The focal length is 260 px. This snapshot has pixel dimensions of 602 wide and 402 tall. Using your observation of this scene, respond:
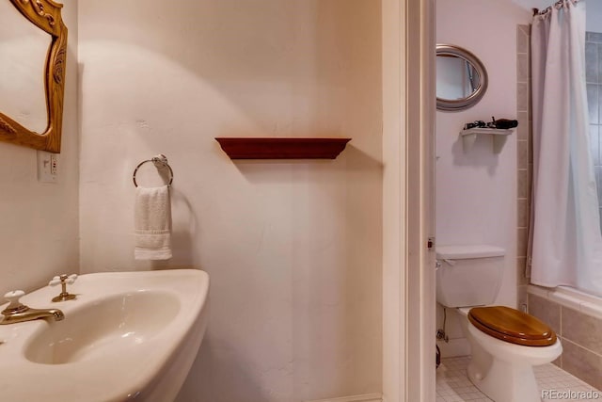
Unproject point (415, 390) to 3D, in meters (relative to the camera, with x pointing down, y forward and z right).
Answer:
(0.73, 1.03, 0.44)

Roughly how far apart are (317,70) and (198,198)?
2.49ft

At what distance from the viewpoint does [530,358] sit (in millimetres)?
1167

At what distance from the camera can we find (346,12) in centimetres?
118

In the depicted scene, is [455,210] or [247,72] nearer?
[247,72]

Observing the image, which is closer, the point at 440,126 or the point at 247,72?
the point at 247,72

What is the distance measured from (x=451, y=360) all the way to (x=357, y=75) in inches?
70.3

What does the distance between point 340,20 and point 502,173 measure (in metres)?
1.42

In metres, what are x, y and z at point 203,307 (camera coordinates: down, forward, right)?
(0.29, 0.73, -0.27)

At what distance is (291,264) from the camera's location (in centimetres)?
116

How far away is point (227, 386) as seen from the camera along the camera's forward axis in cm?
113

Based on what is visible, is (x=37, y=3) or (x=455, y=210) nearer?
(x=37, y=3)

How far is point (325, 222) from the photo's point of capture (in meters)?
1.18

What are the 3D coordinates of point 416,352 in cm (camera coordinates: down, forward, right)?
(59, 102, 45)

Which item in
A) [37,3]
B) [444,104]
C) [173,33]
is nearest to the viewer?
[37,3]

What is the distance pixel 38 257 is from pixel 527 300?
257cm

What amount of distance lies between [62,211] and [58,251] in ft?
0.47

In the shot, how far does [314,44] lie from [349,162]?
538 mm

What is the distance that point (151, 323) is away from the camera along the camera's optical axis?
854 millimetres

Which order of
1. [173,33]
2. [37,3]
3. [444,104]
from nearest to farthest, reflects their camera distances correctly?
[37,3] < [173,33] < [444,104]

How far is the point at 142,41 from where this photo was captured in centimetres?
107

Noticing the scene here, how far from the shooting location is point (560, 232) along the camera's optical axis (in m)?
1.64

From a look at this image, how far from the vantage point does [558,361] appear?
1.60m
